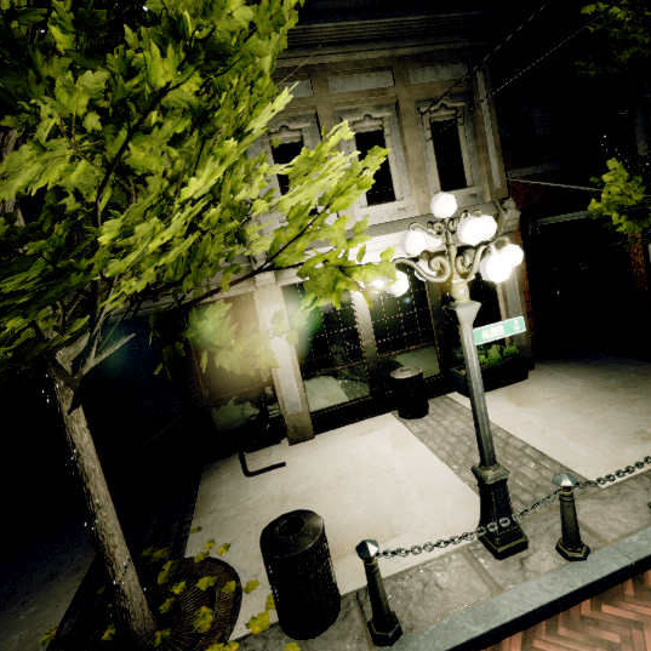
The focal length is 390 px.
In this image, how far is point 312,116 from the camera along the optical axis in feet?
22.9

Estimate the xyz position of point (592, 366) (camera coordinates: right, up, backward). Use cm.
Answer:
(553, -82, -793)

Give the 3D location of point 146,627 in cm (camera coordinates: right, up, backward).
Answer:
(-177, -297, -412)

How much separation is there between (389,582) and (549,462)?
279 cm

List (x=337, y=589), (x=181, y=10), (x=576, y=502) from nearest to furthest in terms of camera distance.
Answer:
1. (x=181, y=10)
2. (x=337, y=589)
3. (x=576, y=502)

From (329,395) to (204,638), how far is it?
4301 mm

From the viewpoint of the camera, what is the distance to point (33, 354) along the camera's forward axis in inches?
78.7

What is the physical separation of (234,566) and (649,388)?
23.2 ft

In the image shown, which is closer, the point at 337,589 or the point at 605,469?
the point at 337,589

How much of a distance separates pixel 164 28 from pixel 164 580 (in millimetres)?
5457

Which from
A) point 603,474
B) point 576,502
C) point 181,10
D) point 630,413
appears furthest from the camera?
point 630,413

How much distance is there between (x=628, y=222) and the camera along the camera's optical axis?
6009mm

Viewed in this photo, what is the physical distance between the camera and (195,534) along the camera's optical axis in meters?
5.61

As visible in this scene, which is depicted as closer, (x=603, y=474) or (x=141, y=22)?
(x=141, y=22)

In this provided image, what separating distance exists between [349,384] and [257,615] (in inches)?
169

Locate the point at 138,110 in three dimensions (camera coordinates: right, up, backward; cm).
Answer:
(-97, 112, -198)

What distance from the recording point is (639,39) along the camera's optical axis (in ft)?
15.7

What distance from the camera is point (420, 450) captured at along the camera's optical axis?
635 centimetres

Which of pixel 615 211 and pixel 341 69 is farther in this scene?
pixel 341 69

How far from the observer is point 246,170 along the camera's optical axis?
3.72 metres

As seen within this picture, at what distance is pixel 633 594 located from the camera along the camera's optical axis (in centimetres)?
354

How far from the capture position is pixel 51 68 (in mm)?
1714

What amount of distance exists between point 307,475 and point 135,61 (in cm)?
588
